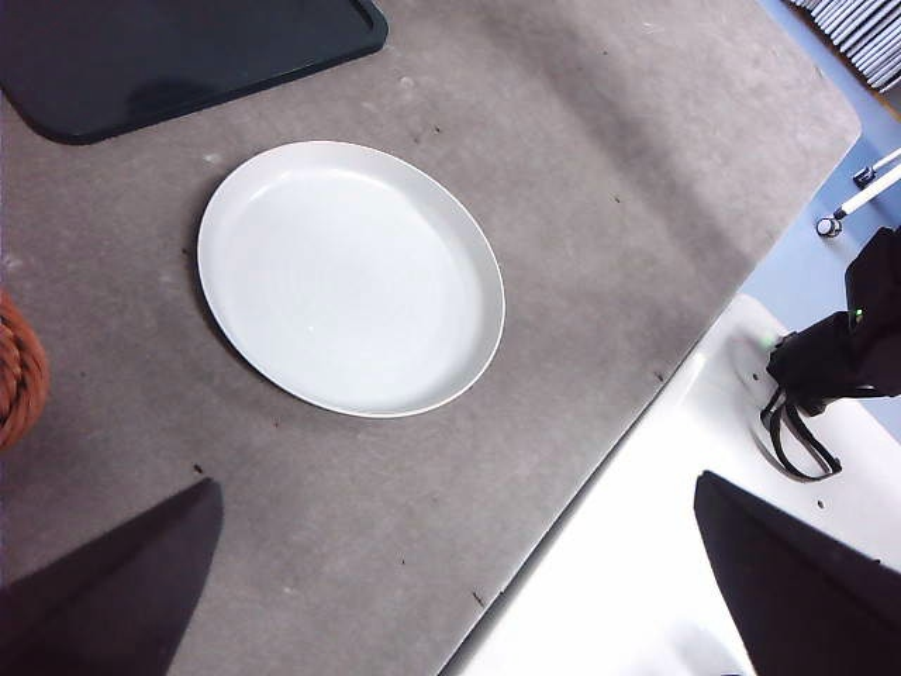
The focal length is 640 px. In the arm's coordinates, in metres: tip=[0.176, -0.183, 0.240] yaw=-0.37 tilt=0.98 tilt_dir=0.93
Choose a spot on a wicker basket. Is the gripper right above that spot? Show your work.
Wicker basket: at (23, 358)
Going straight down, the gripper lands at: (285, 643)
Error right in the image ~ -0.122 m
Error up in the image ~ 0.084 m
Image right, in the arm's axes = (cos(yaw), sin(yaw)) = (cos(-0.37), sin(-0.37)) = (0.932, -0.362)
Image up, in the arm's axes = (-sin(yaw), cos(yaw)) = (0.362, 0.932)
Move = error right * image right + error up * image up = -0.122 * (0.932, -0.362) + 0.084 * (0.362, 0.932) = (-0.083, 0.122) m
New position = tip + move = (0.176, -0.183) + (-0.083, 0.122) = (0.093, -0.061) m
Length of the move = sqrt((-0.083)**2 + 0.122**2) = 0.148 m
Lined up (within 0.02 m)? 0.148 >= 0.02, so no
